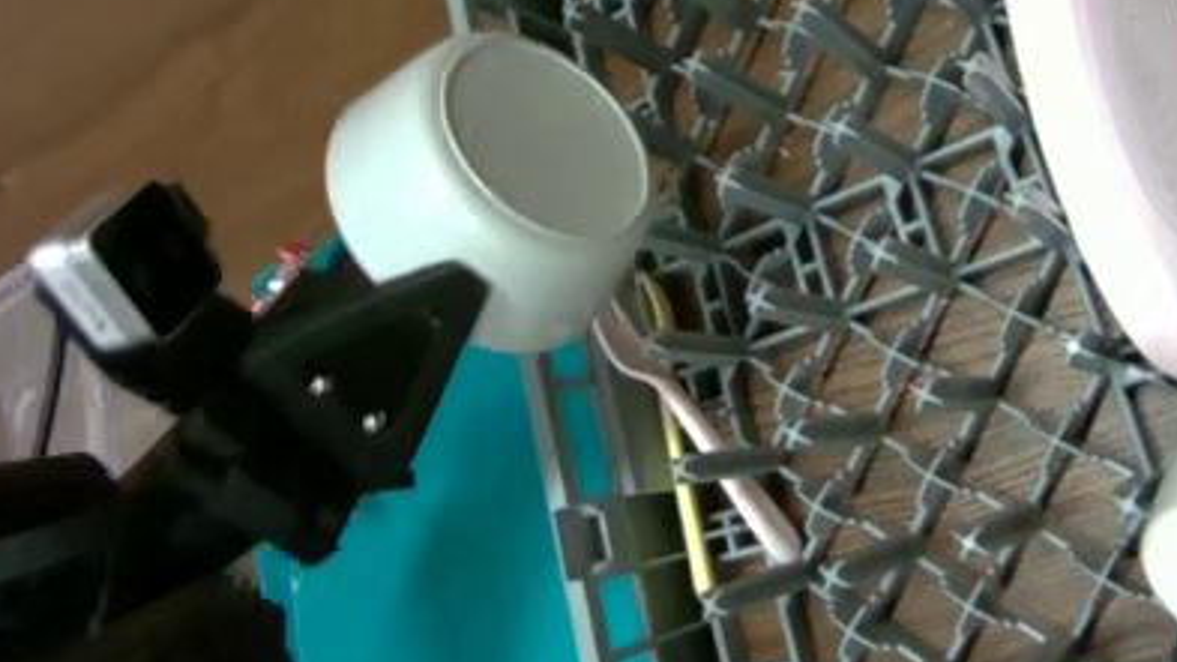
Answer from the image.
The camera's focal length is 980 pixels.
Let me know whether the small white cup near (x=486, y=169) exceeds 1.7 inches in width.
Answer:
Yes
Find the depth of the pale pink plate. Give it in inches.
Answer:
Approximately 13.0 inches.
